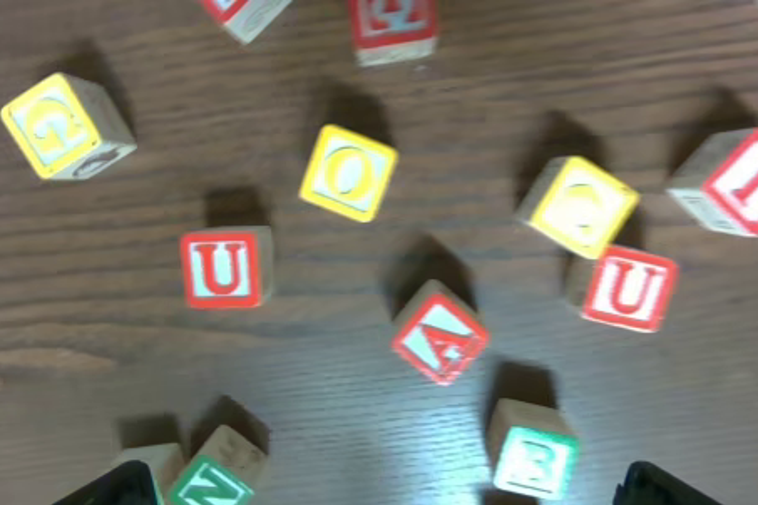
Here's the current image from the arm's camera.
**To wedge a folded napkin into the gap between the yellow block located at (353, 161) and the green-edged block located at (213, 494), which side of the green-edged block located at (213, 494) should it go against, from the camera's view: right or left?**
Right.

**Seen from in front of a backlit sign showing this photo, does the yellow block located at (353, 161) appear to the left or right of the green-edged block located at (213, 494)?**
Right.

